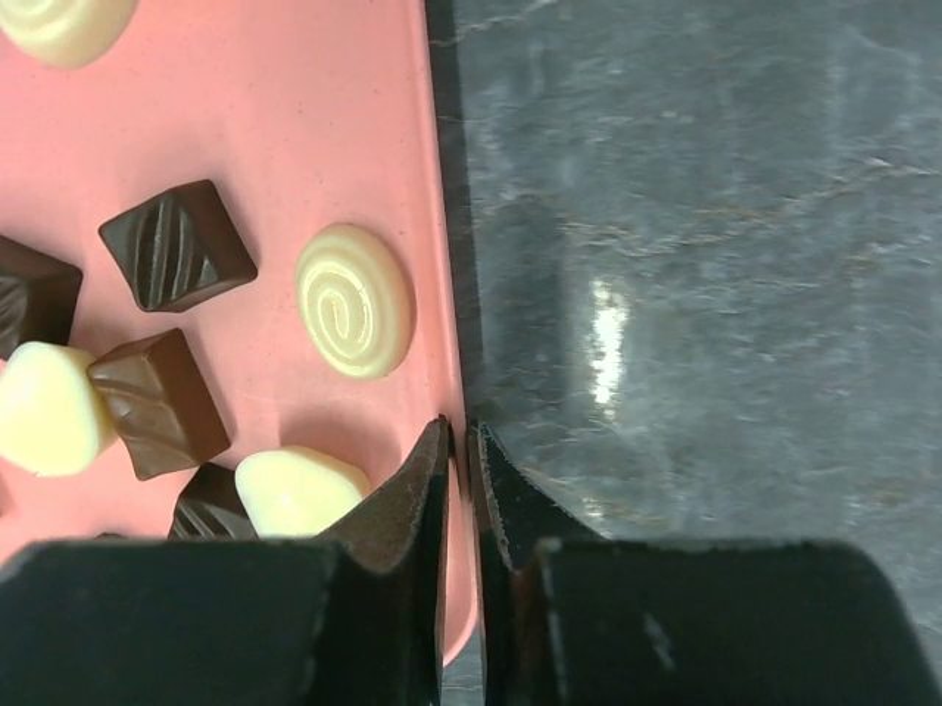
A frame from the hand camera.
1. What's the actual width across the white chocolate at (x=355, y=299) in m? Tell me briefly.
It's about 0.027 m across.
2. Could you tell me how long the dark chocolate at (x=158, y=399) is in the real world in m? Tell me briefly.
It's about 0.036 m long.
